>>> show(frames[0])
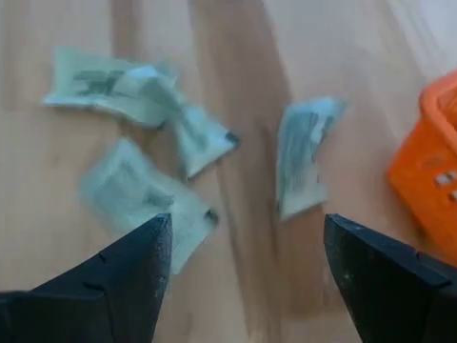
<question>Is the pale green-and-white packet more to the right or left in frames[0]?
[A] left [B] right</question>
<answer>A</answer>
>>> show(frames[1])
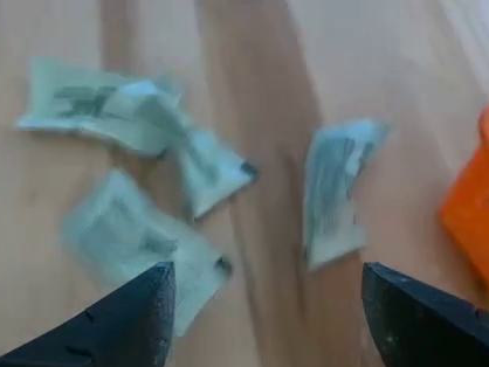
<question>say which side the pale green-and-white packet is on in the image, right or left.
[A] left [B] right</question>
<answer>A</answer>
